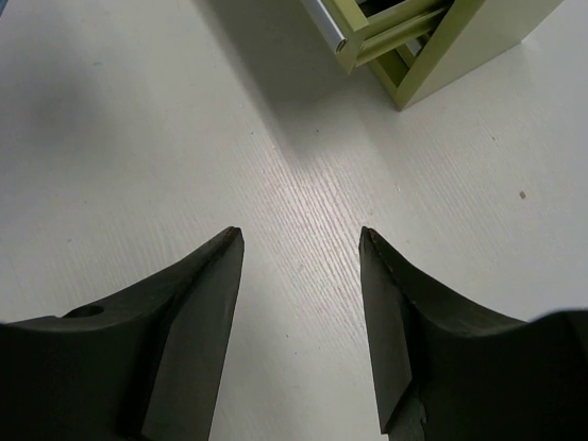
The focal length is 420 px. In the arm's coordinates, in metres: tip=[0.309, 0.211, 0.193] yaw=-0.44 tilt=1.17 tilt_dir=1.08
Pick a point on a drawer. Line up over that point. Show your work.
Drawer: at (358, 32)
Going straight down, the gripper lands at: (277, 276)
Offset right in the picture ~ 0.030 m
Offset up in the picture ~ 0.116 m
Picture right, in the arm's axes = (cos(yaw), sin(yaw)) = (cos(-0.44), sin(-0.44)) = (0.905, -0.426)
Picture up, in the arm's axes = (-sin(yaw), cos(yaw)) = (0.426, 0.905)
Move = offset right * picture right + offset up * picture up = 0.030 * (0.905, -0.426) + 0.116 * (0.426, 0.905) = (0.077, 0.092) m
Target = tip + move = (0.309, 0.211) + (0.077, 0.092) = (0.386, 0.303) m
Length of the move = sqrt(0.077**2 + 0.092**2) = 0.120 m
Lined up already (within 0.02 m)? 0.120 >= 0.02, so no
